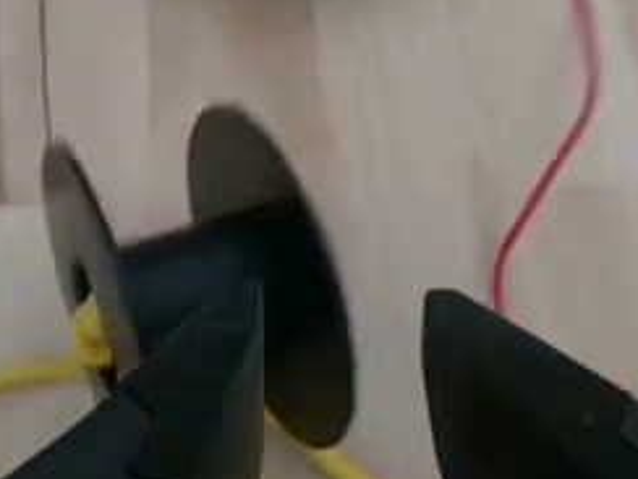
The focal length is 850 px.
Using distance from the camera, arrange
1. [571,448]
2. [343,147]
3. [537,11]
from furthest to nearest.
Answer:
[537,11], [343,147], [571,448]

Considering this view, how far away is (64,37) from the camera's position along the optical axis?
0.203 metres

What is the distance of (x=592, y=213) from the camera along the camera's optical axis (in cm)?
21.6

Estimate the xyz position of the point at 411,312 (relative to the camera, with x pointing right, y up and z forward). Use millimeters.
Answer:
(21, -17, 200)

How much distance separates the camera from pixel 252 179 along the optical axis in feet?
0.478

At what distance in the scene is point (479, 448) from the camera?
0.086 metres

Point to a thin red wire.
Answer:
(584, 92)

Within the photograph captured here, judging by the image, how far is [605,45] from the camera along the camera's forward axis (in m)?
0.232

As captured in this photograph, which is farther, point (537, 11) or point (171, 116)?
point (537, 11)

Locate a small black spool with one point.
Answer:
(210,281)

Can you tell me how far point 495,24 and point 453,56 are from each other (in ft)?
0.054

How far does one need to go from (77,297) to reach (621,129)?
0.145m

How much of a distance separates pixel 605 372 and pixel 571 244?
0.031m

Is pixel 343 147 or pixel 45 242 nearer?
pixel 45 242

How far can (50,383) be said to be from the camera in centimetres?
17.9

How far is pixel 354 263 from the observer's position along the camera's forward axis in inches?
7.90

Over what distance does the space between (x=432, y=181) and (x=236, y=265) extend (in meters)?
0.083

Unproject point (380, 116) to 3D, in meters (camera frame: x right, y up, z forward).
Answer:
(0.015, 0.031, 0.213)

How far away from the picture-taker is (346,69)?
21.5 cm
